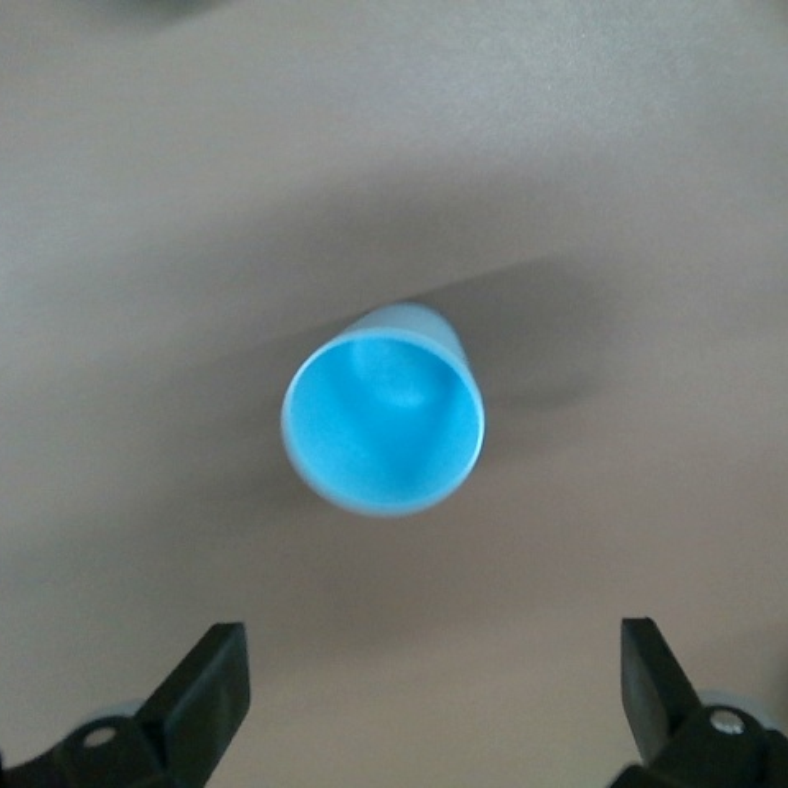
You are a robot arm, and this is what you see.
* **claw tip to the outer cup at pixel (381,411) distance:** 7 in
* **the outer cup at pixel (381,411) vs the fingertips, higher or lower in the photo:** higher
